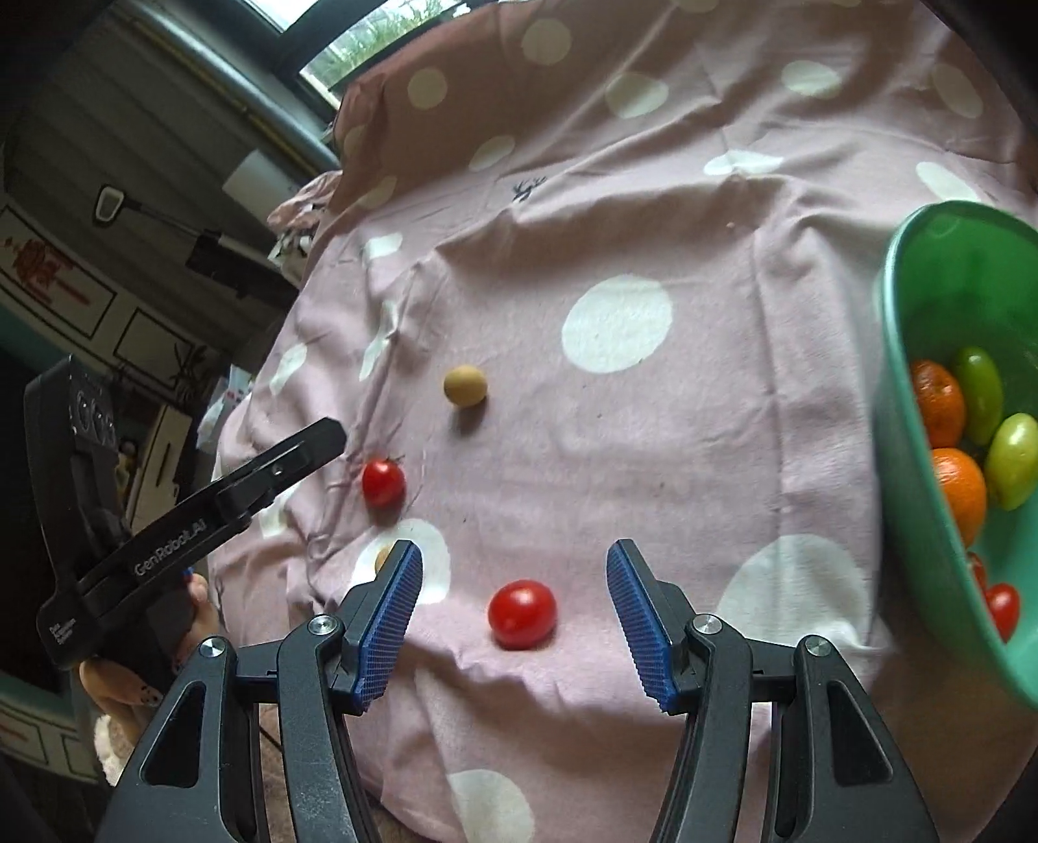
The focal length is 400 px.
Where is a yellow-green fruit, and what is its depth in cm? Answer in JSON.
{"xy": [462, 384], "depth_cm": 23.6}
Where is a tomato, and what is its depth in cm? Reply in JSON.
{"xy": [520, 613], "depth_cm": 15.6}
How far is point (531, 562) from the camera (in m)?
0.189
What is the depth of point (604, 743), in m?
0.113
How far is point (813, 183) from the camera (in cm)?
15.7
